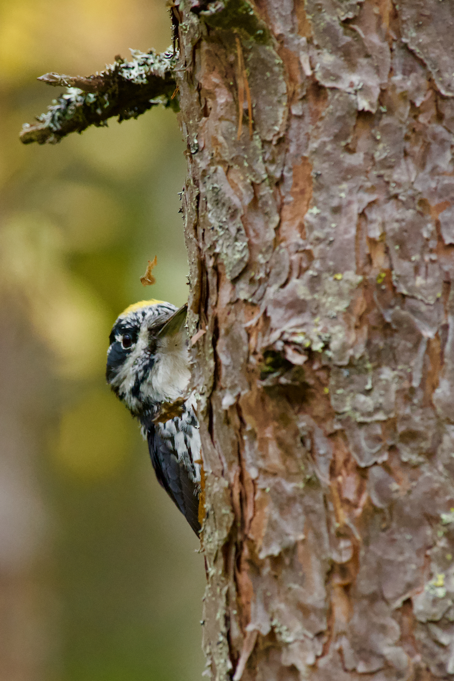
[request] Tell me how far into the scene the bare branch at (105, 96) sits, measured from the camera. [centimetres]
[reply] Estimated at 46.6 cm.
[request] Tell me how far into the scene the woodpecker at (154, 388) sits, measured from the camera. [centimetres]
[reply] Estimated at 58.2 cm.
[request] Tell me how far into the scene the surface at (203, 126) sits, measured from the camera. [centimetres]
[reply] Estimated at 36.8 cm.
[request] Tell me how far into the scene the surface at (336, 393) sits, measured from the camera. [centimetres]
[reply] Estimated at 34.4 cm.
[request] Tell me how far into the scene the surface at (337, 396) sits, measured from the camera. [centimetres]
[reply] Estimated at 34.4 cm.
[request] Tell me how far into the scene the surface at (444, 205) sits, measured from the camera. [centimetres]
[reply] Estimated at 34.4 cm.
